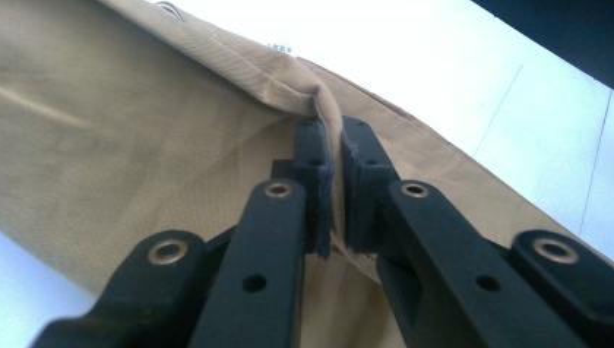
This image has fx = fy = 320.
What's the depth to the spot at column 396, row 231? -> I'd say 7.4 centimeters.
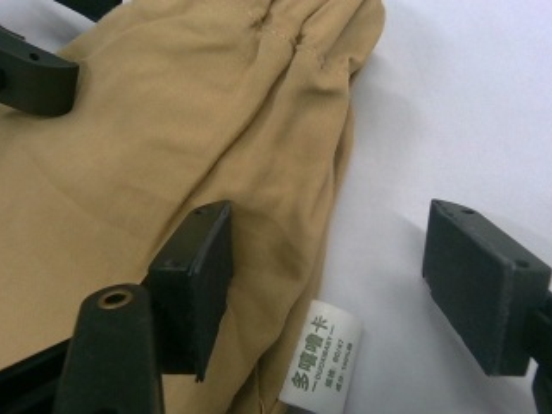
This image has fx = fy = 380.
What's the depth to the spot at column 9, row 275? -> I'd say 11.9 centimeters.
